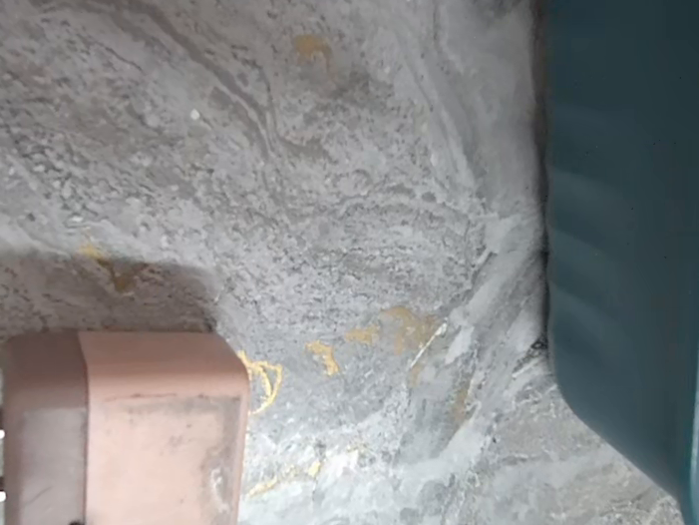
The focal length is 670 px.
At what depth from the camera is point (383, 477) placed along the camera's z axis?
0.19 metres

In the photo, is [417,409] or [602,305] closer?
[602,305]

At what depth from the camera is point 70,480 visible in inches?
4.90

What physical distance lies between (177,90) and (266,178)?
26mm

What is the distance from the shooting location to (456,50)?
0.539 feet

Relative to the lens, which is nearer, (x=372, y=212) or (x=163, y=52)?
(x=163, y=52)

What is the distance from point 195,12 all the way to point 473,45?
67mm

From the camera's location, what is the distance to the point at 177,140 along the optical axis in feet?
0.47

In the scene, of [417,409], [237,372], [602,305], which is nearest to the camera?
[237,372]

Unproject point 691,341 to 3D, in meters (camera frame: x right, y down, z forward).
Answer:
(0.069, 0.015, 0.132)

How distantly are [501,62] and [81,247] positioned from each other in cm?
10.8

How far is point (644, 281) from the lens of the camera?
0.469 feet

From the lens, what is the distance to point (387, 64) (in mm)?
158

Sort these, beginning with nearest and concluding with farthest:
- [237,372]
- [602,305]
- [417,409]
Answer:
[237,372], [602,305], [417,409]

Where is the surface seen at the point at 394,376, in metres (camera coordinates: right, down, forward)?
(0.012, 0.030, 0.182)

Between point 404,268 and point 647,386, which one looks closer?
point 647,386

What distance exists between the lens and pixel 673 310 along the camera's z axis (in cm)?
13.5

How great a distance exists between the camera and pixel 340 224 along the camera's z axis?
0.536 ft

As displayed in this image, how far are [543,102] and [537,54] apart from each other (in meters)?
0.01

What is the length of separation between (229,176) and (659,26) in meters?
0.09

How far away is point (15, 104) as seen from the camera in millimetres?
130

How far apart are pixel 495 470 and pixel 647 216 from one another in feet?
0.33

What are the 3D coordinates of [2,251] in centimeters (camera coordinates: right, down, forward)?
(-6.9, -0.2, 13.5)
